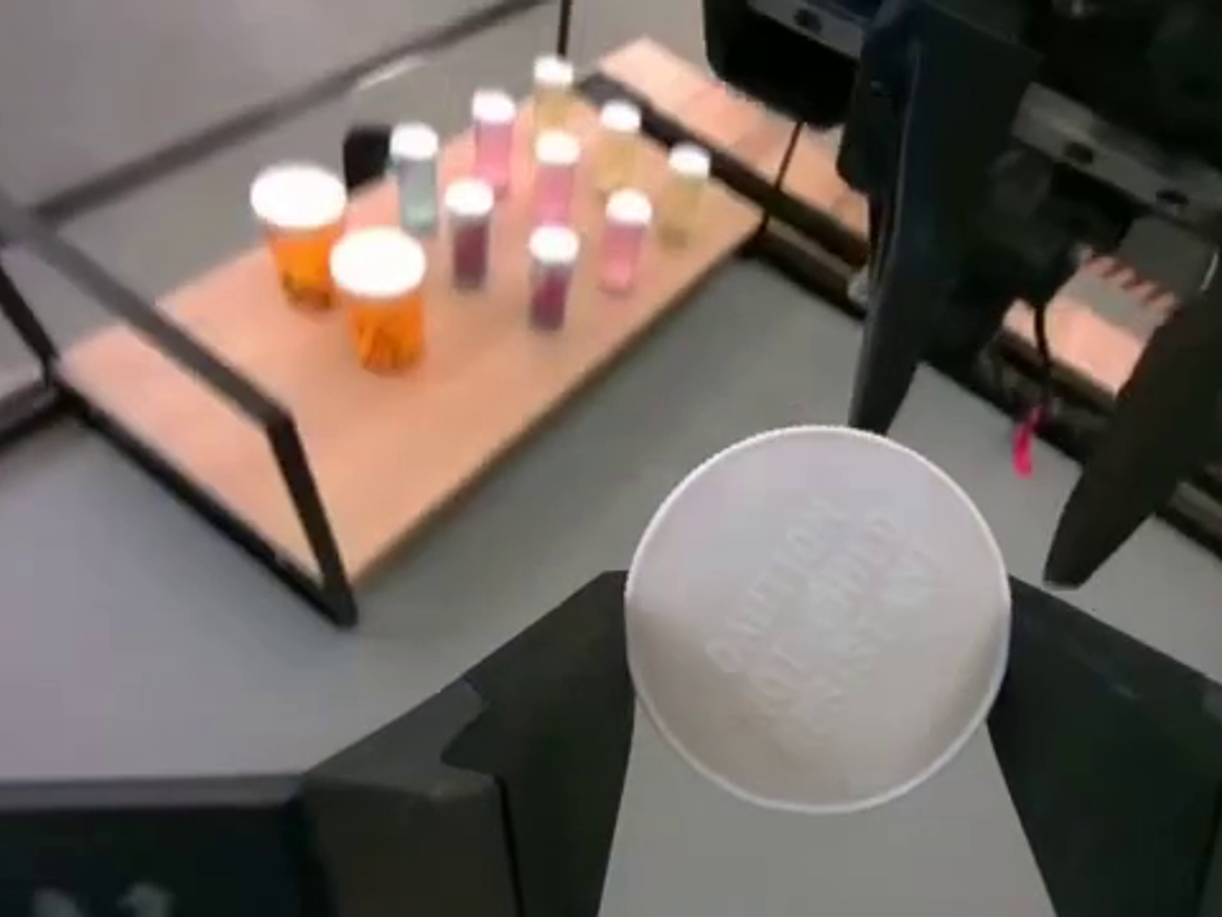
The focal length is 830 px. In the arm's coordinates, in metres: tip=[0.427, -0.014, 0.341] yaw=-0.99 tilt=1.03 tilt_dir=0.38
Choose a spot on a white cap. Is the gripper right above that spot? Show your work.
White cap: pixel (821, 620)
Where the gripper would land: (809, 609)
Gap right in the picture ≈ -0.005 m
Gap up in the picture ≈ -0.009 m
Picture right, in the arm's axes = (cos(yaw), sin(yaw)) = (cos(-0.99), sin(-0.99)) = (0.549, -0.836)
Picture up, in the arm's axes = (-sin(yaw), cos(yaw)) = (0.836, 0.549)
Move = gap right × picture right + gap up × picture up = -0.005 × (0.549, -0.836) + (-0.009) × (0.836, 0.549) = (-0.010, -0.001) m
Goal = tip + move = (0.427, -0.014) + (-0.010, -0.001) = (0.417, -0.015) m
Length of the move = √((-0.010)² + (-0.001)²) = 0.010 m
Lined up (within 0.02 m)? 0.010 < 0.02, so yes
